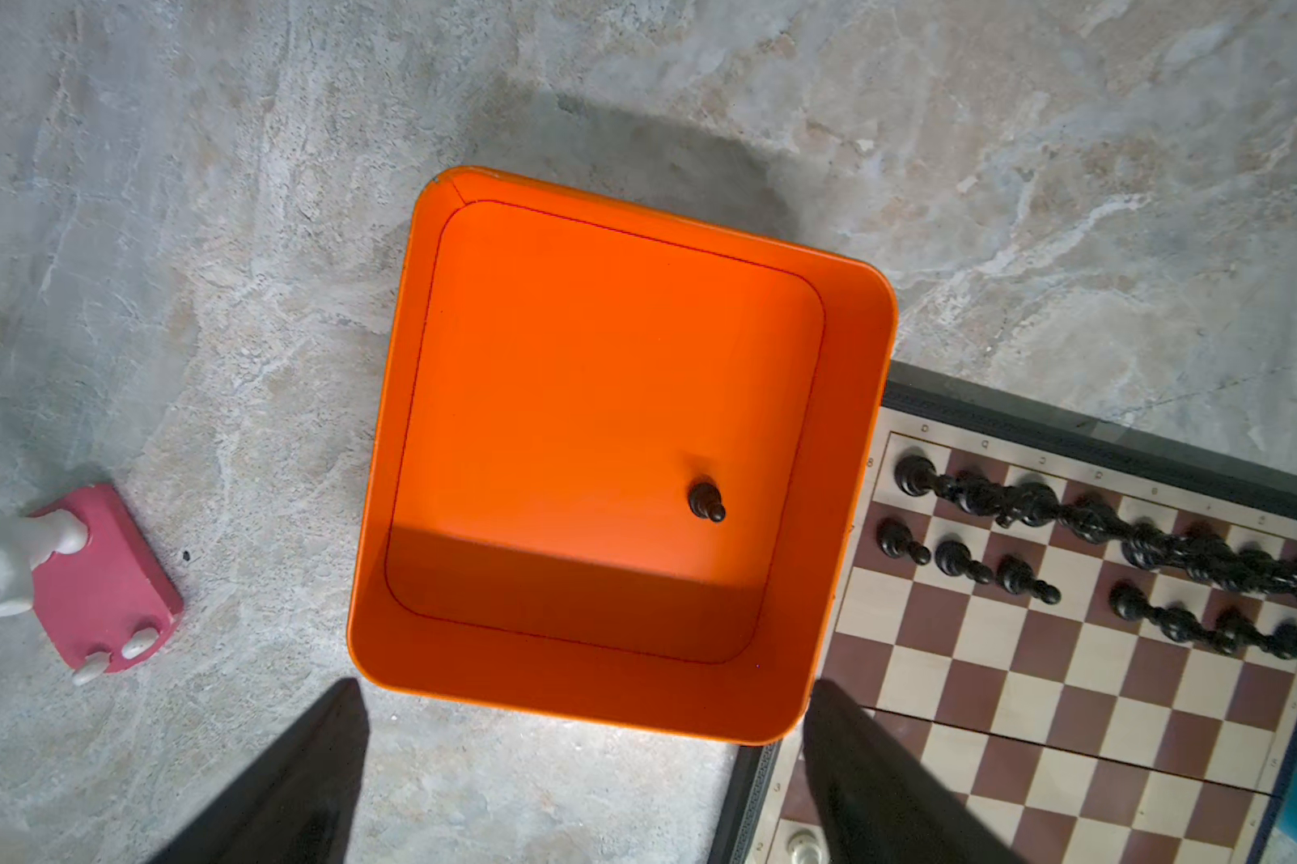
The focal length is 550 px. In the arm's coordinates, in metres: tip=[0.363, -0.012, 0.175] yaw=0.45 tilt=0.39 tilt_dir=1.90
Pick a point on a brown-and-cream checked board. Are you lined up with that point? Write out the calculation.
Brown-and-cream checked board: pixel (1109, 740)
Where the gripper would land: (560, 479)
Error right in the image ≈ 0.280 m
Error up in the image ≈ -0.129 m
Image right, in the arm's axes = (cos(yaw), sin(yaw)) = (cos(0.45), sin(0.45)) = (0.900, 0.435)
Image up, in the arm's axes = (-sin(yaw), cos(yaw)) = (-0.435, 0.900)
Move = error right * image right + error up * image up = 0.280 * (0.900, 0.435) + (-0.129) * (-0.435, 0.900) = (0.308, 0.006) m
Goal = tip + move = (0.363, -0.012) + (0.308, 0.006) = (0.671, -0.006) m
Distance to move = sqrt(0.308^2 + 0.006^2) = 0.308 m
Lined up (within 0.02 m)? 0.308 >= 0.02, so no
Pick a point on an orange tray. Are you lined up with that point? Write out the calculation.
Orange tray: pixel (629, 353)
Where the gripper would land: (560, 479)
Error right in the image ≈ 0.032 m
Error up in the image ≈ 0.055 m
Image right, in the arm's axes = (cos(yaw), sin(yaw)) = (cos(0.45), sin(0.45)) = (0.900, 0.435)
Image up, in the arm's axes = (-sin(yaw), cos(yaw)) = (-0.435, 0.900)
Move = error right * image right + error up * image up = 0.032 * (0.900, 0.435) + 0.055 * (-0.435, 0.900) = (0.005, 0.063) m
Goal = tip + move = (0.363, -0.012) + (0.005, 0.063) = (0.368, 0.051) m
Distance to move = sqrt(0.005^2 + 0.063^2) = 0.063 m
Lined up (within 0.02 m)? 0.063 >= 0.02, so no
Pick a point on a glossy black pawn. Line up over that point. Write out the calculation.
Glossy black pawn: pixel (894, 538)
Where the gripper would land: (560, 479)
Error right in the image ≈ 0.155 m
Error up in the image ≈ -0.025 m
Image right, in the arm's axes = (cos(yaw), sin(yaw)) = (cos(0.45), sin(0.45)) = (0.900, 0.435)
Image up, in the arm's axes = (-sin(yaw), cos(yaw)) = (-0.435, 0.900)
Move = error right * image right + error up * image up = 0.155 * (0.900, 0.435) + (-0.025) * (-0.435, 0.900) = (0.150, 0.045) m
Goal = tip + move = (0.363, -0.012) + (0.150, 0.045) = (0.513, 0.033) m
Distance to move = sqrt(0.150^2 + 0.045^2) = 0.157 m
Lined up to begin with (within 0.02 m)? 0.157 >= 0.02, so no
